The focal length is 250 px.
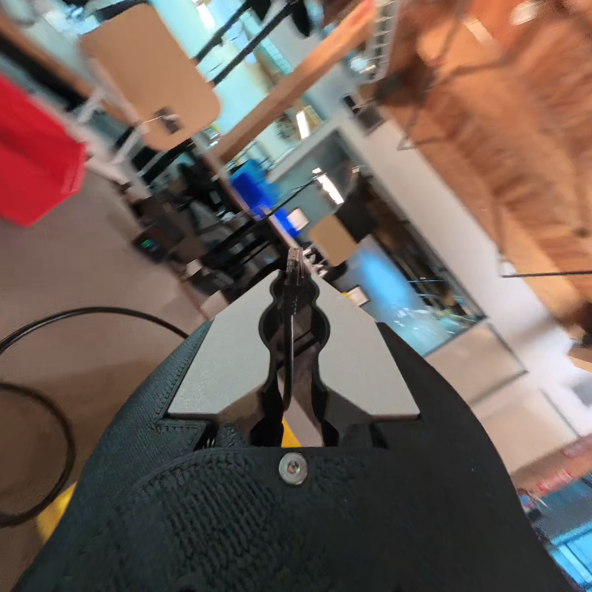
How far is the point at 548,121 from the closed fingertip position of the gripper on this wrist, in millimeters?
3549

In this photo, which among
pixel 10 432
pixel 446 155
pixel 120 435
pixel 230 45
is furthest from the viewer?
pixel 230 45

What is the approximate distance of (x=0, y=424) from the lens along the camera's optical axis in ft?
0.773

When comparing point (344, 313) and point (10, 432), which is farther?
point (10, 432)

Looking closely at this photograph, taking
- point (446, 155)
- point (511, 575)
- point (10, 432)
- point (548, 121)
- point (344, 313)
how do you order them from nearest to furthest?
1. point (511, 575)
2. point (344, 313)
3. point (10, 432)
4. point (548, 121)
5. point (446, 155)

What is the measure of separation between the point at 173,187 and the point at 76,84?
2.274 m

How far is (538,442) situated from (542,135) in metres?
4.079

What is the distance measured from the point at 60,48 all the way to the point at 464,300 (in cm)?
452.5

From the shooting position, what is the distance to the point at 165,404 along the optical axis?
0.217 ft

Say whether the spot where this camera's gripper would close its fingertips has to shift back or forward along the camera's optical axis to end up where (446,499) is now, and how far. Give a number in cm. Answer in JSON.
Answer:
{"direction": "back", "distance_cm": 10.8}

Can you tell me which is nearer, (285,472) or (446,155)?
(285,472)

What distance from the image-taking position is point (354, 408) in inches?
2.57

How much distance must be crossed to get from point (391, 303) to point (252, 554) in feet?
13.778

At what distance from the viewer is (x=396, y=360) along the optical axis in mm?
79

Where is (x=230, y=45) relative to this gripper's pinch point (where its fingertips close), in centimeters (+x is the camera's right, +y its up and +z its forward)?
(-109.2, 418.8, 400.7)

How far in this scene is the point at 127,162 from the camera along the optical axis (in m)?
0.866

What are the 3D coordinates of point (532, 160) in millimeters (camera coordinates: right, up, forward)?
(2225, 1274, 2335)

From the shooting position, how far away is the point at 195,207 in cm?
329.2

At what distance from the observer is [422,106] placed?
354.3 centimetres

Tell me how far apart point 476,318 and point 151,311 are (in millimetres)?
4454

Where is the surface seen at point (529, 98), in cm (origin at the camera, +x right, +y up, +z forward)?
(217.4, 184.1, 231.2)

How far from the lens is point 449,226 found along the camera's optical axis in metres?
3.680

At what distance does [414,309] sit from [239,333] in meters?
4.257

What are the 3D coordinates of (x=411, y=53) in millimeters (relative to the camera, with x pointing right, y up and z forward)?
(1471, 3093, 3164)

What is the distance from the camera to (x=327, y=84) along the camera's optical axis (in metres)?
3.841

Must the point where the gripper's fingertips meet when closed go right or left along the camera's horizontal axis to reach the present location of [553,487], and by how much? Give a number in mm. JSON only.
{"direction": "right", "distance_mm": 2513}

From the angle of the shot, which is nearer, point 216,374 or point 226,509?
point 226,509
